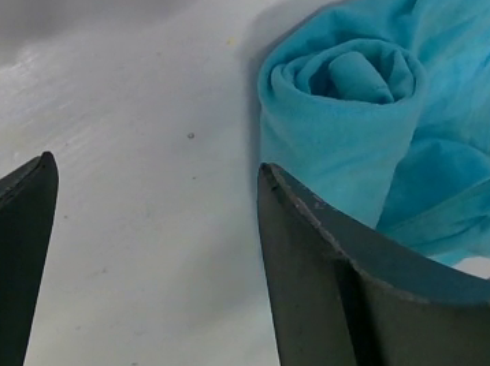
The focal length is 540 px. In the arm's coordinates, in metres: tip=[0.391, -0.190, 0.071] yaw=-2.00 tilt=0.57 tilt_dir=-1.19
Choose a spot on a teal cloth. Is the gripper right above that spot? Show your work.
Teal cloth: pixel (390, 97)
Going straight down, the gripper lands at: (100, 90)
Offset right in the picture ≈ 0.096 m
Offset up in the picture ≈ 0.000 m
Picture right, in the arm's axes = (cos(yaw), sin(yaw)) = (cos(-2.00), sin(-2.00)) = (-0.416, -0.909)
Picture up, in the arm's axes = (-sin(yaw), cos(yaw)) = (0.909, -0.416)
Move = offset right × picture right + offset up × picture up = 0.096 × (-0.416, -0.909) + 0.000 × (0.909, -0.416) = (-0.040, -0.087) m
New position = tip + move = (0.391, -0.190) + (-0.040, -0.087) = (0.351, -0.277) m
Length of the move = √((-0.040)² + (-0.087)²) = 0.096 m
Lined up (within 0.02 m)? 0.096 ≥ 0.02, so no
